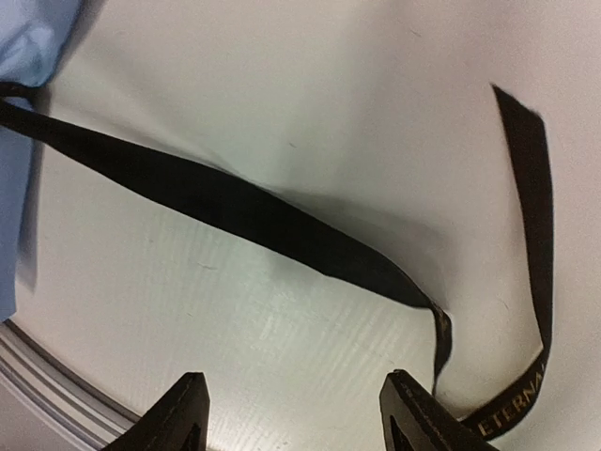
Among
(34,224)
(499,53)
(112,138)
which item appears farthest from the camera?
(34,224)

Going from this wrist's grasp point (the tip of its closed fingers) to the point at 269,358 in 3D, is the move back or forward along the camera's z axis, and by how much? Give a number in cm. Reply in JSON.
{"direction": "forward", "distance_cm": 7.4}

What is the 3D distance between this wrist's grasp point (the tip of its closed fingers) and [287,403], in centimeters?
9.7

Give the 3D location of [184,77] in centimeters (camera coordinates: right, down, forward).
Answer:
(-5.4, -7.3, 14.2)

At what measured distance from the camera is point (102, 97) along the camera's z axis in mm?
150

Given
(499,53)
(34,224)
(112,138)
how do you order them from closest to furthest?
(499,53)
(112,138)
(34,224)

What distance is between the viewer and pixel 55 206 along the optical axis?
6.71 inches

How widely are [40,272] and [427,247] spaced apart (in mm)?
252

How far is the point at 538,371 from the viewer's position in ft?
0.474

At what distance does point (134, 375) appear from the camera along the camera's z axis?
189mm

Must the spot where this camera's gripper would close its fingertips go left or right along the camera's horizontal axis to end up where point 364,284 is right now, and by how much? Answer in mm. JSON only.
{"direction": "right", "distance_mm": 32}

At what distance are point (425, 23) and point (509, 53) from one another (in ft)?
0.144

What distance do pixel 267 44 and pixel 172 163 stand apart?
74mm

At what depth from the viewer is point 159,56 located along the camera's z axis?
0.462 ft

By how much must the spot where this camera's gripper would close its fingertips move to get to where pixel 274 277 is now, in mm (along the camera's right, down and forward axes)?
(-12, -26, 62)

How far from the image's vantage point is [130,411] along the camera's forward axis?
7.90 inches

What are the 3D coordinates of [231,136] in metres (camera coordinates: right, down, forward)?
(-0.029, -0.041, 0.145)

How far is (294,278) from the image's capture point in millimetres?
155

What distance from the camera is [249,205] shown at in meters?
0.150

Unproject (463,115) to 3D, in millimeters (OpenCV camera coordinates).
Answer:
(76, -50, 126)

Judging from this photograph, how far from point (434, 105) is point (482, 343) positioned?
0.410 ft

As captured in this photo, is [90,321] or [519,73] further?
[90,321]

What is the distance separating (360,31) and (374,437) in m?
0.227

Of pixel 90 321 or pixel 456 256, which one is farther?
pixel 90 321

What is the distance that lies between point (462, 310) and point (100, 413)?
266mm

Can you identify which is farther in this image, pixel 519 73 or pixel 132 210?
pixel 132 210

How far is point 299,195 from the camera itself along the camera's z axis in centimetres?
14.6
